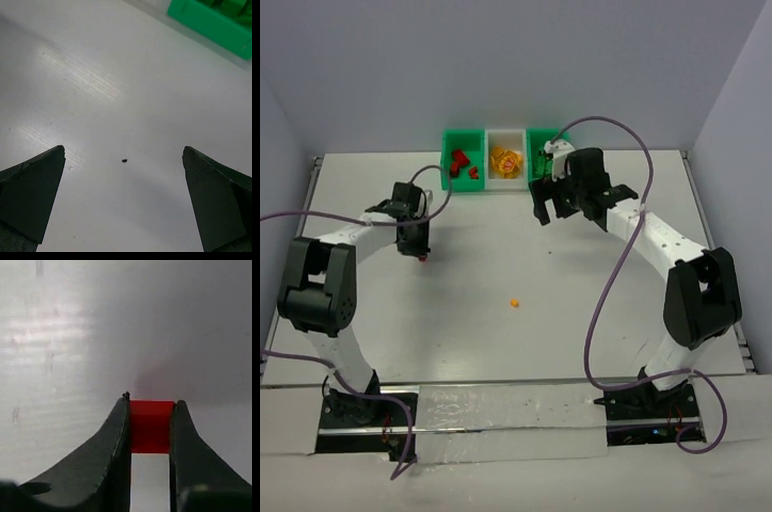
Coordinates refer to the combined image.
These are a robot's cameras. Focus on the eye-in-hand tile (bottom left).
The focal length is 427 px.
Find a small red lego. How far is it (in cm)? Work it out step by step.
Location: (150, 425)
Edges: (130, 427), (168, 427)
Size in pixels = 168 − 130 = 38 px
True size ≈ 1.0 cm
Depth = focal length × true size ÷ size in pixels = 427 × 1.0 ÷ 38 = 11.2 cm
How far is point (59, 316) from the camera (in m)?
0.149
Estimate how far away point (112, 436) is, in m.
0.107
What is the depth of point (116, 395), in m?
0.162
